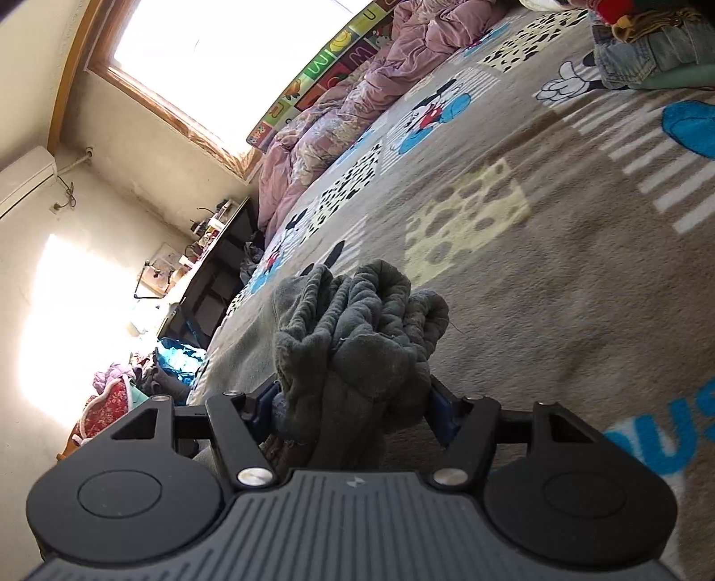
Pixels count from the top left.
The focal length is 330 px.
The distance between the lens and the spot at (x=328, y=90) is 1380 mm.
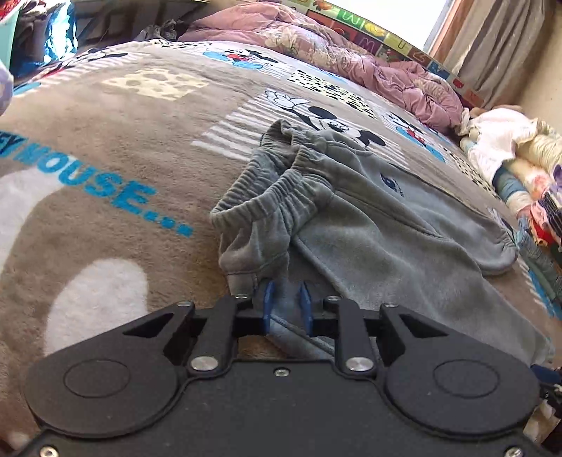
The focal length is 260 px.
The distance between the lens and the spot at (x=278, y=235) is 152 mm.
